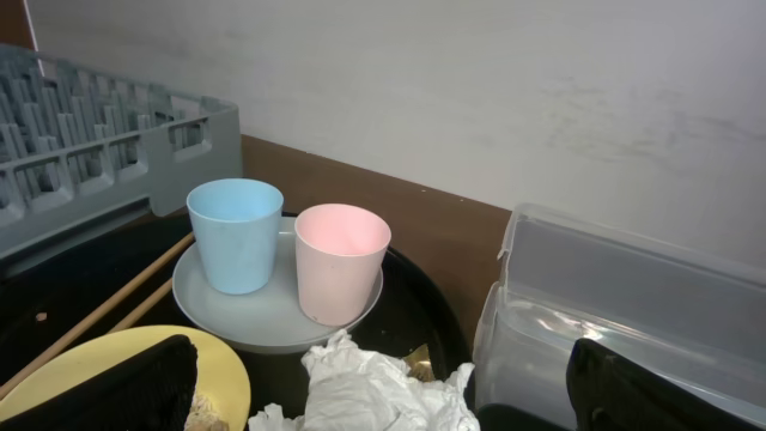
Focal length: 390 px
Counting everything to the gripper's left as seen by the camera, is the blue cup one of the things counted? Yes
If you were aiming the camera, would you swing it right or left to put the blue cup dead centre? Left
